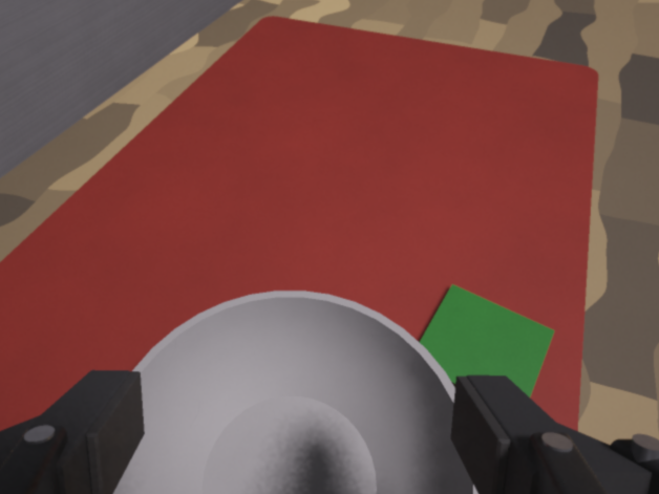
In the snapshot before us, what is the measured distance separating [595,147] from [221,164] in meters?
0.230

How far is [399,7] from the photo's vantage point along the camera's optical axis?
43.8 centimetres

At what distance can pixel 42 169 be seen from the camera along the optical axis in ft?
0.935

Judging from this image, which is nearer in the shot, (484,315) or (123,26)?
(484,315)

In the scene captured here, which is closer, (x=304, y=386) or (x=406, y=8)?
(x=304, y=386)

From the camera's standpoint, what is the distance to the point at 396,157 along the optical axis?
29.6 cm

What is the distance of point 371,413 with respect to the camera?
18.1 cm

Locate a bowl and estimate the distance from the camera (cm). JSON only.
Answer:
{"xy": [294, 406], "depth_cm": 18.7}

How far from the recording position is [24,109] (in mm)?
559

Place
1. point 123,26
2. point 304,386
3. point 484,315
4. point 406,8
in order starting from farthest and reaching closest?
1. point 123,26
2. point 406,8
3. point 484,315
4. point 304,386

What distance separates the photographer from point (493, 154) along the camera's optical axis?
29.9 centimetres

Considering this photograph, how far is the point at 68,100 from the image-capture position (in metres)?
0.613

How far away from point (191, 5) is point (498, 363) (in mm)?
785

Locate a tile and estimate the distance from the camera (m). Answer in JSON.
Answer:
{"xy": [486, 340], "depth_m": 0.210}

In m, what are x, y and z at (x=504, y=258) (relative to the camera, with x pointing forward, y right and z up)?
(0.245, 0.087, -0.006)

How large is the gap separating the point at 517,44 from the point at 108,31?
534 mm

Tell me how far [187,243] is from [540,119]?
242 mm

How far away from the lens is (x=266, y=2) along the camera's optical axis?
447 mm

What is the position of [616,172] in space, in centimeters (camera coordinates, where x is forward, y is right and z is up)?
(29.0, 16.6, 4.3)
